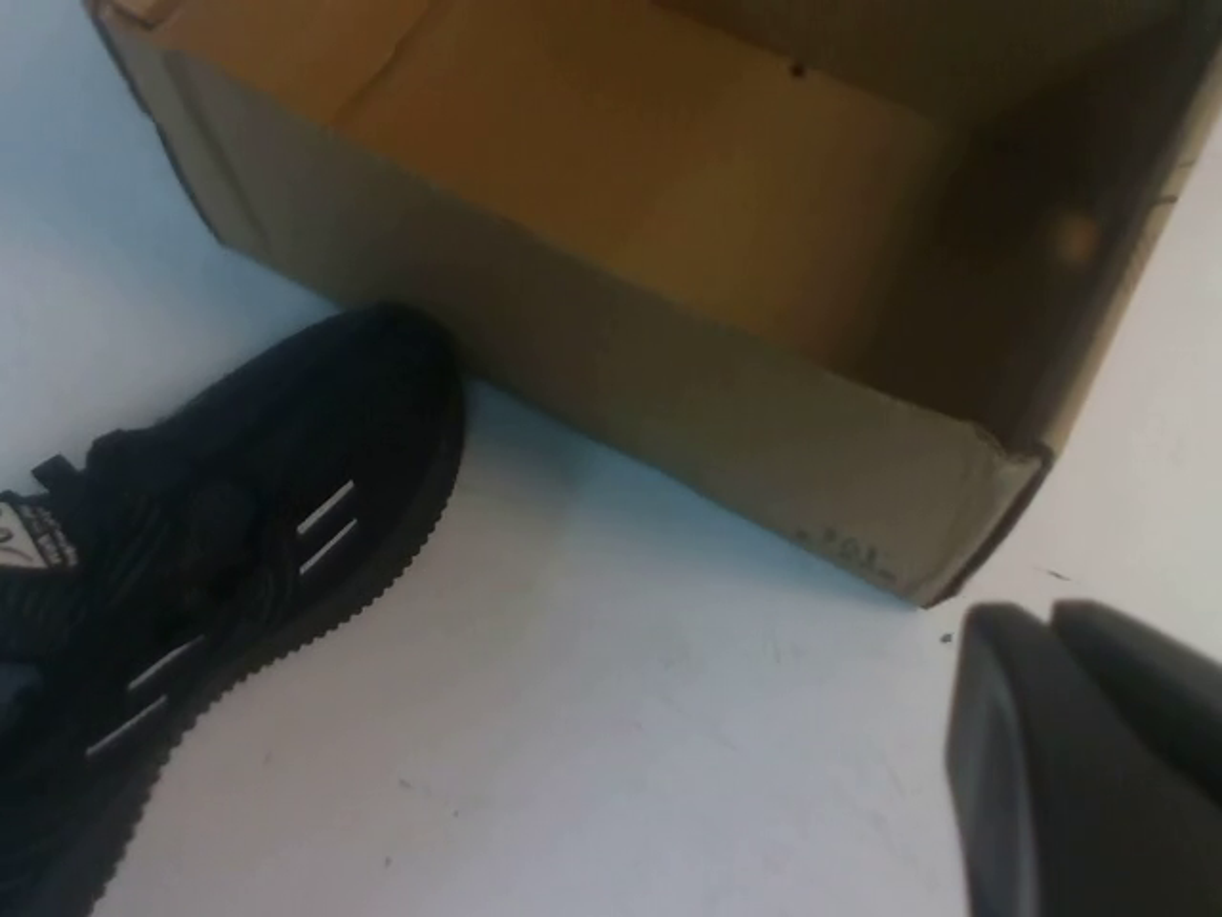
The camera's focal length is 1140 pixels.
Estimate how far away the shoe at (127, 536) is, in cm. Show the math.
Real span: about 9.8 cm
Edges: (47, 462), (266, 664)
Span in the image = sqrt((266 - 47)^2 + (664 - 462)^2) = 298 px
Distance = focal length * real span / span in the image = 1140 * 9.8 / 298 = 37.5 cm
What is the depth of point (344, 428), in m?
0.38
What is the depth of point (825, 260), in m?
0.46
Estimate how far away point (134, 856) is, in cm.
37.1
